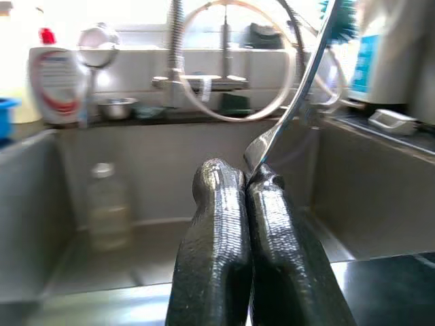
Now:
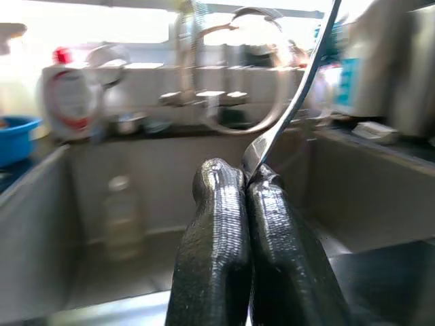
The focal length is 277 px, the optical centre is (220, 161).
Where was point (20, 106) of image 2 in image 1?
[8, 88]
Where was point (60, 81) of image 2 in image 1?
[46, 62]
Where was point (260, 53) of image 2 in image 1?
[267, 34]
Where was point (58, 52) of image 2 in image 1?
[45, 31]
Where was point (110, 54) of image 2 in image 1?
[100, 35]
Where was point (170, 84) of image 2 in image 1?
[164, 67]
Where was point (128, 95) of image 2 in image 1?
[119, 78]
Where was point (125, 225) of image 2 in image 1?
[111, 214]
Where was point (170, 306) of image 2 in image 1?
on the gripper
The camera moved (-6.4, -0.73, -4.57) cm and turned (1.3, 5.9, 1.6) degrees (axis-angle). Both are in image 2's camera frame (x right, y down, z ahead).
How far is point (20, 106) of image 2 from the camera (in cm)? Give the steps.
In image 1: (8, 88)
Lens distortion: small
Corrected for the turn = (8, 88) rotated by (-1.3, -5.9, -1.6) degrees = (-42, 95)
Shift in x = -42 - 20 = -62 px
Pixels from centre = -42 - 220 = -262 px
Depth = (focal length * move right - pixels from centre * move ahead) / shift = (277 * (-6.4) - (-262) * (-4.57)) / (-62) = (-1772.8 - 1197.34) / (-62) = -2970.14 / (-62) = 47.9 cm
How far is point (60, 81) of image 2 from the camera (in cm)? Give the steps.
In image 1: (46, 62)
Lens distortion: small
Corrected for the turn = (46, 62) rotated by (-1.3, -5.9, -1.6) degrees = (2, 68)
Shift in x = 2 - 60 = -58 px
Pixels from centre = 2 - 220 = -218 px
Depth = (focal length * move right - pixels from centre * move ahead) / shift = (277 * (-6.4) - (-218) * (-4.57)) / (-58) = (-1772.8 - 996.26) / (-58) = -2769.06 / (-58) = 47.7 cm
